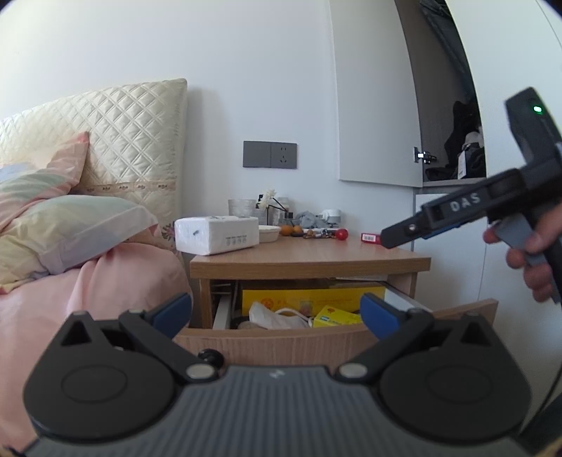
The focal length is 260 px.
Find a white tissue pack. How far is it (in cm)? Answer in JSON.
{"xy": [215, 233], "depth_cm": 39.6}
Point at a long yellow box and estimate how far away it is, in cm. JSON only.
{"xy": [309, 302], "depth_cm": 42.8}
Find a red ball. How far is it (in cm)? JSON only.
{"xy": [342, 233], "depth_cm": 61.6}
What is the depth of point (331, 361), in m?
0.208
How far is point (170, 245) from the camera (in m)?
0.650
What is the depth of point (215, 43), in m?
0.712
